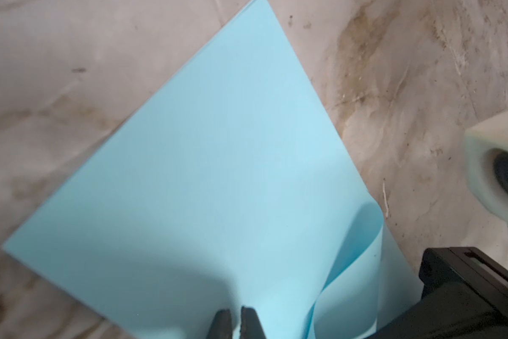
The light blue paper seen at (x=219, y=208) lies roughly 3.8 cm from the fingertips.
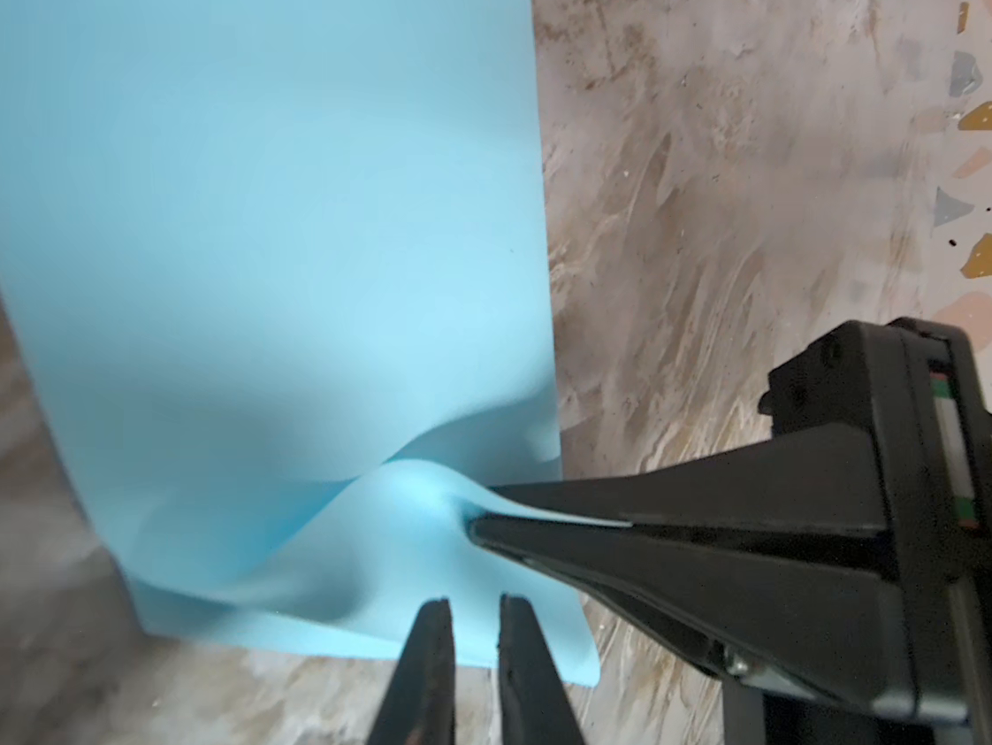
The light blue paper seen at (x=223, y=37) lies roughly 9.5 cm from the fingertips.
